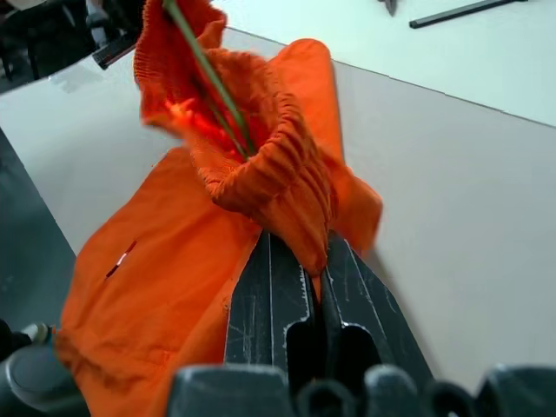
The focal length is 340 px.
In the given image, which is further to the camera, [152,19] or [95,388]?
[95,388]

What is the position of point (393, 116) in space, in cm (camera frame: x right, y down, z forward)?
(11.4, -8.6, 33.0)

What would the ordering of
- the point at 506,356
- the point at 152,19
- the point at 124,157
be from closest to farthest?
the point at 152,19, the point at 506,356, the point at 124,157

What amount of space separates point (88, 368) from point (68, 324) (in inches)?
1.54

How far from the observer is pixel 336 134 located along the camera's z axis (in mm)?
298

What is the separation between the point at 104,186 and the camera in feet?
1.249

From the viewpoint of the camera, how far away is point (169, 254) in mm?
245

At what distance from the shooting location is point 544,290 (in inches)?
7.87

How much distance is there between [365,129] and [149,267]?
0.750ft

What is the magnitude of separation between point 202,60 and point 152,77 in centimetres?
2.2

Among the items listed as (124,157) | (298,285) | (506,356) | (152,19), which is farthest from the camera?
(124,157)

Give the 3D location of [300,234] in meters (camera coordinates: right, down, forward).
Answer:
(0.005, 0.006, 0.071)

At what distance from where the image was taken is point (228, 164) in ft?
0.302

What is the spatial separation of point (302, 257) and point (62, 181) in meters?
0.425

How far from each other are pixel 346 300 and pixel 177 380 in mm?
32

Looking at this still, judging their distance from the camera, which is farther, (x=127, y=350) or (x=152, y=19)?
(x=127, y=350)

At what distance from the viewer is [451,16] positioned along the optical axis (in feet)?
1.398

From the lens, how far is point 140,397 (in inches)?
7.25

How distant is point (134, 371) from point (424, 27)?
0.479 meters

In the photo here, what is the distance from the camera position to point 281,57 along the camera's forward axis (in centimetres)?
39.9

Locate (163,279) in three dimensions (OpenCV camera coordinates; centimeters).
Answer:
(-7.5, 5.0, 23.3)

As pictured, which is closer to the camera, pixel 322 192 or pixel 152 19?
pixel 322 192

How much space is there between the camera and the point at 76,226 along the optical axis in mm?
349
